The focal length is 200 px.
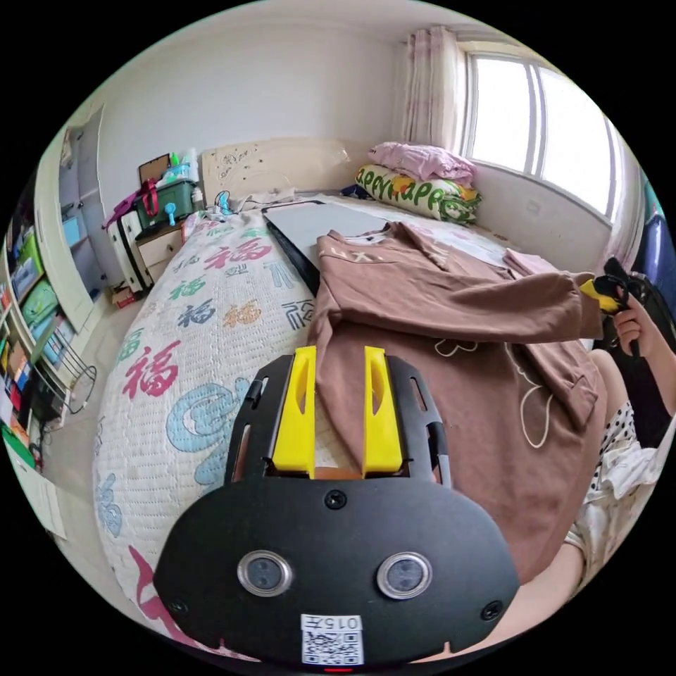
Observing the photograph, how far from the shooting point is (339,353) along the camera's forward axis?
0.22 metres

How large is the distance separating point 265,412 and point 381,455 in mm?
49

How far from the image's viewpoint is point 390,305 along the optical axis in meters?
0.25

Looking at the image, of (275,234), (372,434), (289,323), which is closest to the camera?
(372,434)

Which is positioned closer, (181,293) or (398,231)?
(181,293)

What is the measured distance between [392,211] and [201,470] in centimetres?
129.0

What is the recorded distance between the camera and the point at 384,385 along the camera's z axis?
9.0 cm

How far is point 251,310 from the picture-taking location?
0.27 metres

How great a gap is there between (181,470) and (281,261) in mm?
403

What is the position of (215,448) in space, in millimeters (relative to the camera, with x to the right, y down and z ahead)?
(-115, 96, 148)

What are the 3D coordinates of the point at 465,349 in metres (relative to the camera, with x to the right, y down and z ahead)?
(0.155, 0.006, 0.213)

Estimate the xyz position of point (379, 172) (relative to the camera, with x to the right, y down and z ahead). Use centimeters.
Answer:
(30.0, -127.3, 111.2)

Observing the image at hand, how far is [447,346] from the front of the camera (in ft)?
0.72

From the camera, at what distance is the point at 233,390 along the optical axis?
0.19m

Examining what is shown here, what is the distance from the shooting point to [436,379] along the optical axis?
186mm

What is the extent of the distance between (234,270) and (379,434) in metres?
0.44

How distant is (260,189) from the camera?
120.9 centimetres

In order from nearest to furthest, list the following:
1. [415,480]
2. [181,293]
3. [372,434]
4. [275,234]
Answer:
1. [415,480]
2. [372,434]
3. [181,293]
4. [275,234]

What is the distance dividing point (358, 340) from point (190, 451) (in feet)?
0.70

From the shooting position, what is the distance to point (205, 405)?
0.580ft

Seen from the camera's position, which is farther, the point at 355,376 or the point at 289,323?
the point at 289,323

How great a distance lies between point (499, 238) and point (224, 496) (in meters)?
1.57
